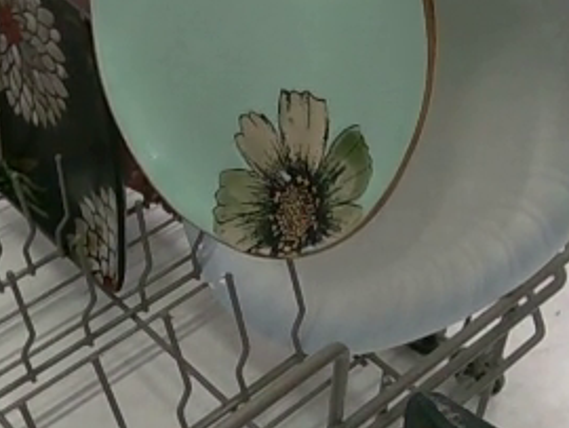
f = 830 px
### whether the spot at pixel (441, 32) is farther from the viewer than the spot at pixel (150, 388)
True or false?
False

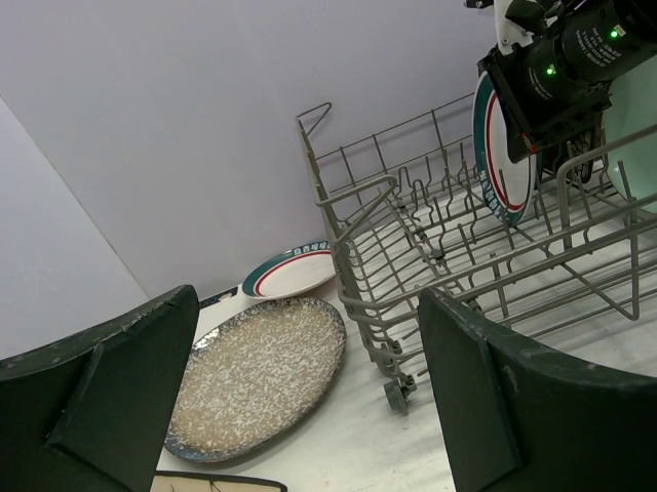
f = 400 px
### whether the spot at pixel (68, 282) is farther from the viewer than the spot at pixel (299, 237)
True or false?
False

